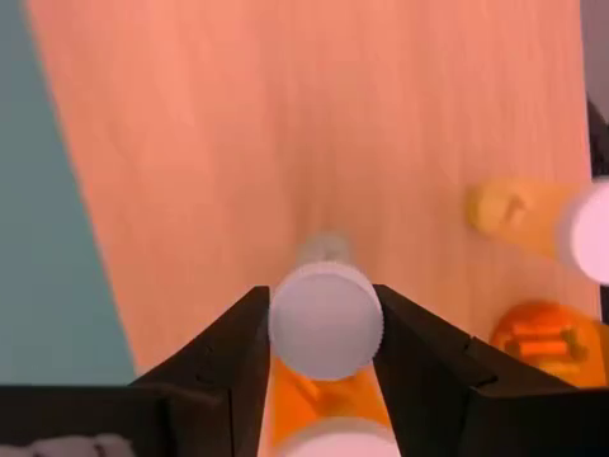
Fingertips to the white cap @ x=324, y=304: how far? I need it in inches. 1.0 inches
